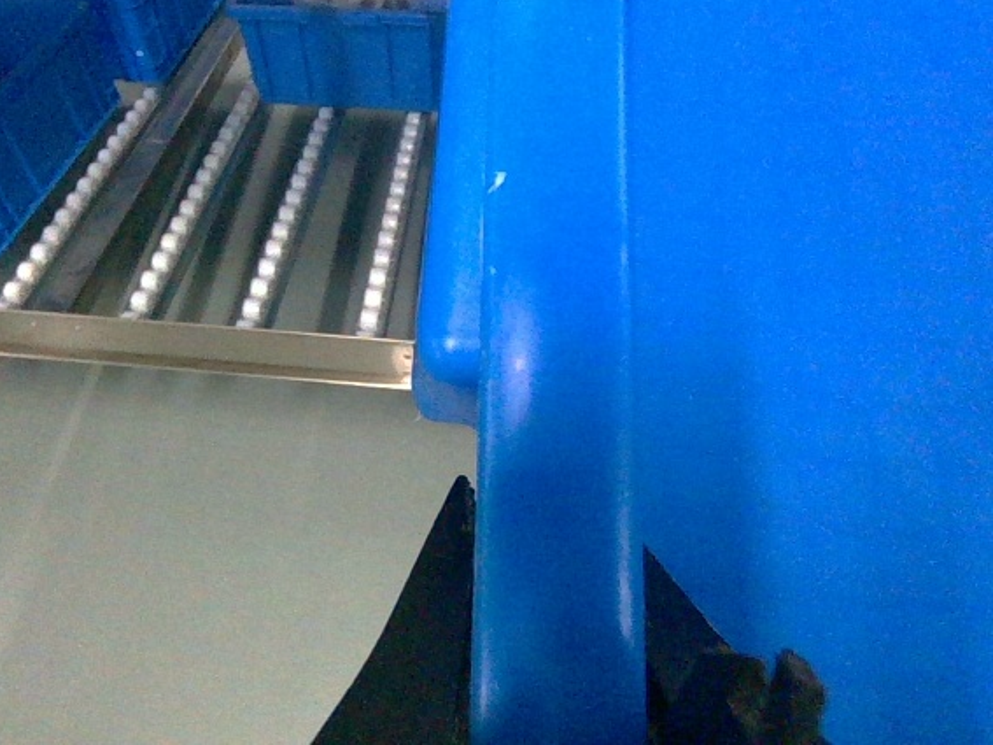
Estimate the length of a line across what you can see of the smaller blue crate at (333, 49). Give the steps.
Physical size ~ 16.1 cm
Endpoints: (330, 105), (337, 8)
Size in pixels = sqrt((337 - 330)**2 + (105 - 8)**2) = 97 px
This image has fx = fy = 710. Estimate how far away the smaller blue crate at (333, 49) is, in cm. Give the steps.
Distance from the camera = focal length * physical size / size in pixels = 710 * 16.1 / 97 = 117.8 cm
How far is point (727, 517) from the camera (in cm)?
21.0
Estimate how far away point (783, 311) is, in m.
0.23
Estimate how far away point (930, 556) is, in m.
0.21
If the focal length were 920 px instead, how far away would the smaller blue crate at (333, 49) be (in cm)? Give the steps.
Distance from the camera = focal length * physical size / size in pixels = 920 * 16.1 / 97 = 152.7 cm
